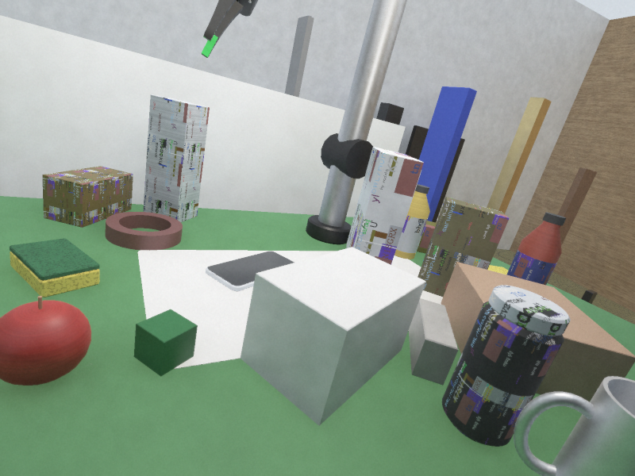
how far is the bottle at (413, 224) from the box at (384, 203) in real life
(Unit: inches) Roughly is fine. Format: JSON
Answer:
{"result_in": 8}
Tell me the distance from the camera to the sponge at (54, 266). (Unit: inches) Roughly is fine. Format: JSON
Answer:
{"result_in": 15}
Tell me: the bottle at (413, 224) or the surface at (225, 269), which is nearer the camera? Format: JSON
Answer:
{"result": "surface at (225, 269)"}
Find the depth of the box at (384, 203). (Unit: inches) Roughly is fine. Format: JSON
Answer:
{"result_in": 22}
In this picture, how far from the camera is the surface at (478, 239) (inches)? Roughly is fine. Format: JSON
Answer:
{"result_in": 22}
